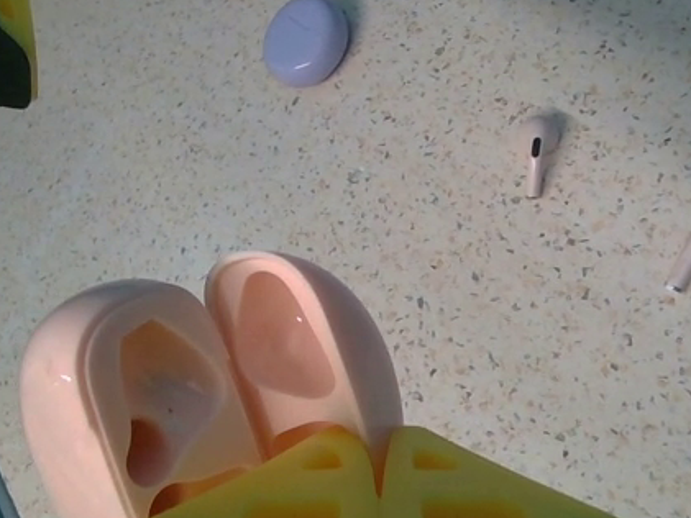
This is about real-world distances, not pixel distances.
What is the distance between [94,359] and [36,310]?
400 millimetres

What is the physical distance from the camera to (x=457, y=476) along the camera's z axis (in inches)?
3.00

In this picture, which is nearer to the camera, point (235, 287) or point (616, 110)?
point (235, 287)

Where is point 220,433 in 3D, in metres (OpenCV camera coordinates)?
(-0.017, 0.024, 0.091)

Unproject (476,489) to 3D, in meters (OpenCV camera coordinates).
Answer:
(0.015, 0.026, 0.073)

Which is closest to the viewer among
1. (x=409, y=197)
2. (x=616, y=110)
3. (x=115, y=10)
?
(x=616, y=110)

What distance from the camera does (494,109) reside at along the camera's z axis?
27.2cm

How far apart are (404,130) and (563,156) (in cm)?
7.8

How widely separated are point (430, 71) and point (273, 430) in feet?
0.77

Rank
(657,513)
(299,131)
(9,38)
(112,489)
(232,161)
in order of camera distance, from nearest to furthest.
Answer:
(112,489)
(9,38)
(657,513)
(299,131)
(232,161)

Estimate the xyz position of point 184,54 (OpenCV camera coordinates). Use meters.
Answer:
(-0.102, -0.130, 0.407)

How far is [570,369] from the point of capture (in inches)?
9.13

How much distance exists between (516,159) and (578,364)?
0.09 meters

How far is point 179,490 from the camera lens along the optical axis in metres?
0.09

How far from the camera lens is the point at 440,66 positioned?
292 mm

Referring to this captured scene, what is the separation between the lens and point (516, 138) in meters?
0.26

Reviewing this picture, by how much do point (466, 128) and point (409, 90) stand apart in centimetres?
3.9

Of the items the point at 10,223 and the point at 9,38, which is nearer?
the point at 9,38

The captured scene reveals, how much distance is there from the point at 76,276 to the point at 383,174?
0.23m

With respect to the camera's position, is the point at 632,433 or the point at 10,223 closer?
the point at 632,433

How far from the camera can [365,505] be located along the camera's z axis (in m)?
0.07

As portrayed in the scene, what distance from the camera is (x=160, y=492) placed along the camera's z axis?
8.6 centimetres

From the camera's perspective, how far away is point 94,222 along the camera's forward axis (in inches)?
16.60
